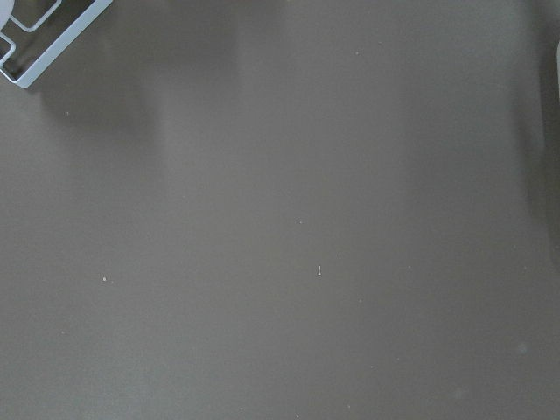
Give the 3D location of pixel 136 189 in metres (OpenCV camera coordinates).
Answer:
(-0.128, -0.021, 0.363)

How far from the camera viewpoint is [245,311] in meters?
0.352

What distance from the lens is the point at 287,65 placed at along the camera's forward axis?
36.4 cm

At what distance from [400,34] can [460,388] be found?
0.309 m

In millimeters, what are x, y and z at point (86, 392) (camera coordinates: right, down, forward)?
(-169, 157, 353)

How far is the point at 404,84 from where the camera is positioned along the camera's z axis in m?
0.358

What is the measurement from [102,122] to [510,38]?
1.215 feet

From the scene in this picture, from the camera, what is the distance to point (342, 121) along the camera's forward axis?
1.177 ft

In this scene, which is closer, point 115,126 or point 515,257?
point 515,257

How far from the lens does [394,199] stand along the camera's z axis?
1.155 feet

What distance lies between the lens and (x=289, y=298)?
0.351 metres

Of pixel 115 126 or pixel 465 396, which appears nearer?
pixel 465 396

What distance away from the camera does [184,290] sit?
0.355m

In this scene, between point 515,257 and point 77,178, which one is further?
point 77,178

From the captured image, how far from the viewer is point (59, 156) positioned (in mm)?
369

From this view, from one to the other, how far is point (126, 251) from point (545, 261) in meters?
0.361

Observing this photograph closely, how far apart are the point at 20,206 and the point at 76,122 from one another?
9.1cm

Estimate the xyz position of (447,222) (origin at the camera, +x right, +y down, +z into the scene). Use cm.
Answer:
(14.3, 0.9, 34.9)

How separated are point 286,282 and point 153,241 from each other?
122 millimetres

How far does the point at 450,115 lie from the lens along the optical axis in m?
0.355

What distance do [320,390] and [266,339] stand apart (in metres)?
0.062
